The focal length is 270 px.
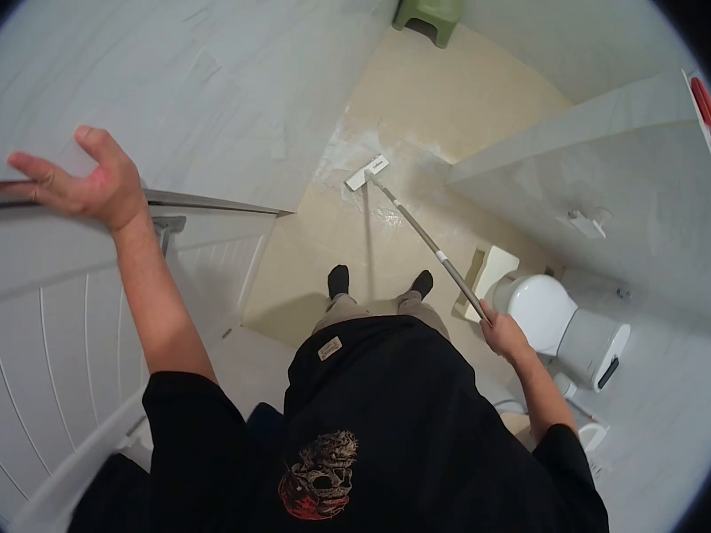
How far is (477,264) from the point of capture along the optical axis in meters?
1.314

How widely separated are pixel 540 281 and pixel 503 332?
80.8 centimetres

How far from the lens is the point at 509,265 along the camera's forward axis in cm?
117.3

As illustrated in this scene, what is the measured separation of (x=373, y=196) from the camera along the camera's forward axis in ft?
4.280

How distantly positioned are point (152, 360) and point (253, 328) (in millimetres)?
1246

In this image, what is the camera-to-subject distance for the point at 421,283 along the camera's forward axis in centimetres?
137.4

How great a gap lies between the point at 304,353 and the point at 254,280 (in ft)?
3.061

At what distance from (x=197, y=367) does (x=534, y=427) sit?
0.542 metres

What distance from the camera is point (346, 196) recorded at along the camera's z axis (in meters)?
1.312

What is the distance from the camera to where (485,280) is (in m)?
1.228

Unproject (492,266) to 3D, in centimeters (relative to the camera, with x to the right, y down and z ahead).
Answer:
(66.0, -0.7, 120.1)

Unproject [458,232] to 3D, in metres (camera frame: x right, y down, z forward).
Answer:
(0.542, -0.182, 1.356)

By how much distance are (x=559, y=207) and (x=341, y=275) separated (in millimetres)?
1267

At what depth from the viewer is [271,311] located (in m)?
1.395

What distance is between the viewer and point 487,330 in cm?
52.3

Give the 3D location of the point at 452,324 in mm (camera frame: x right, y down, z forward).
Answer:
(529, 310, 1397)

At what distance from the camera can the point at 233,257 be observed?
0.980 m
